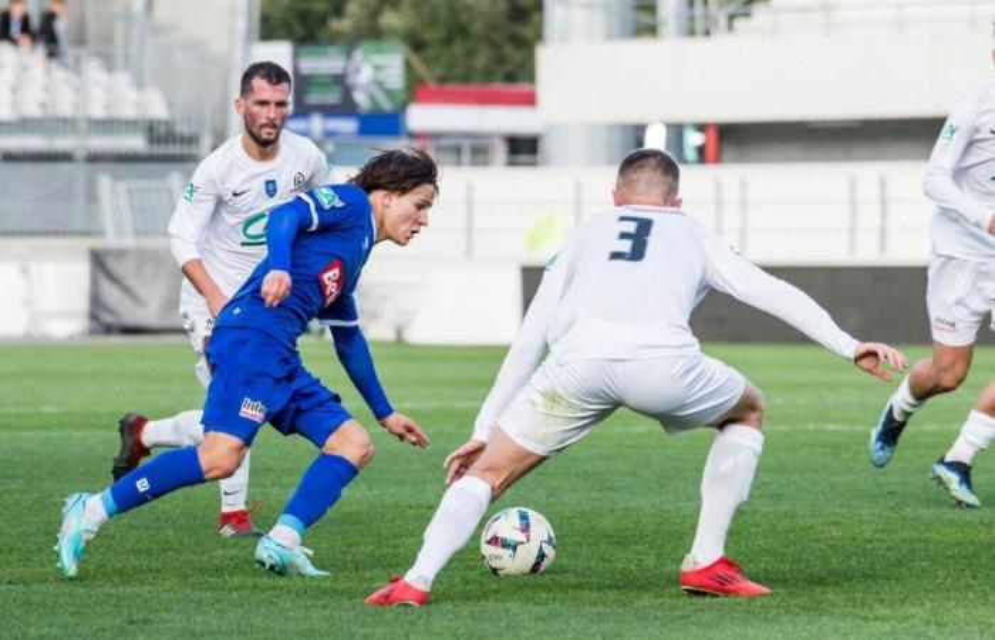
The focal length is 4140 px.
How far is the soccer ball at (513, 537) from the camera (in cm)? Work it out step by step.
Edge pixels: (479, 541), (556, 541)
Real size ~ 29.6 cm
Size in the image = 556 - 479 = 77 px
Distance = focal length * real size / size in the image = 4140 * 29.6 / 77 = 1591.5 cm
